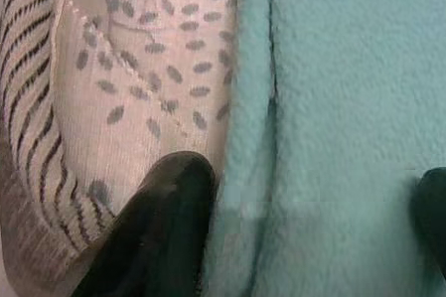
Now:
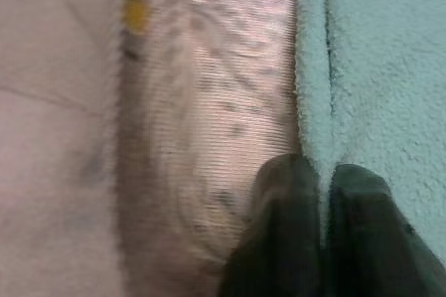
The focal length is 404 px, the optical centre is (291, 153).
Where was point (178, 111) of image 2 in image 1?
moved
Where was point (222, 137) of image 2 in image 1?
moved
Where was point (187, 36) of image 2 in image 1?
moved
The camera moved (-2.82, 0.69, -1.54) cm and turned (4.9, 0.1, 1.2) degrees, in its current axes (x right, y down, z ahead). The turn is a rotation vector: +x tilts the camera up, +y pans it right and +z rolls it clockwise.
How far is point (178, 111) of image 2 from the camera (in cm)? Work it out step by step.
Same point in image 1: it moved, so can't triangulate
Depth ≈ 9.6 cm
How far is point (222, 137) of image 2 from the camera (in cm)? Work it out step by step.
Same point in image 1: it moved, so can't triangulate
Depth ≈ 9.4 cm
